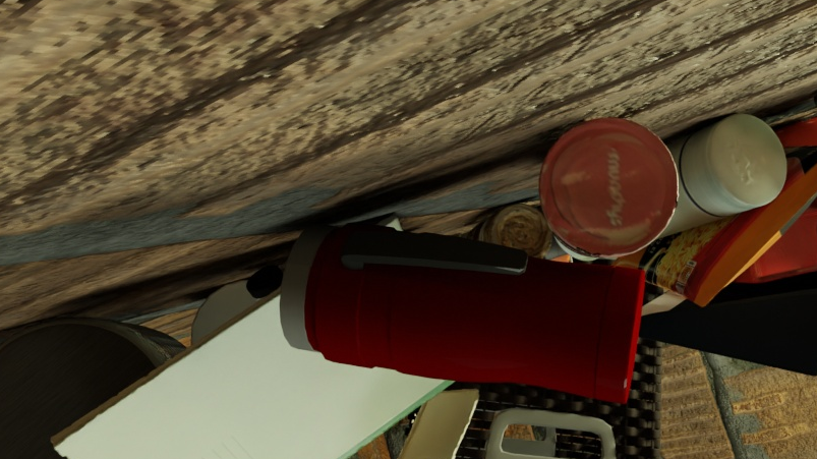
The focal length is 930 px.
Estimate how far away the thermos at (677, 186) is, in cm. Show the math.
Opposite edges: (543, 211), (775, 133)
Real size parallel to the image plane ≈ 19.1 cm
Apparent size = √((775 − 543)² + (211 − 133)²) = 245 px
Distance from the camera = focal length × real size ÷ apparent size = 930 × 19.1 ÷ 245 = 72.5 cm
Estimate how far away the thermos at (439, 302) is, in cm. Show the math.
Opposite edges: (280, 286), (639, 334)
Real size parallel to the image plane ≈ 20.6 cm
Apparent size = √((639 − 280)² + (334 − 286)²) = 362 px
Distance from the camera = focal length × real size ÷ apparent size = 930 × 20.6 ÷ 362 = 52.9 cm
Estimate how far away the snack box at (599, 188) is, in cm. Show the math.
Opposite edges: (608, 117), (608, 258)
Real size parallel to the image plane ≈ 8.0 cm
Apparent size = 258 − 117 = 141 px
Distance from the camera = focal length × real size ÷ apparent size = 930 × 8.0 ÷ 141 = 52.8 cm
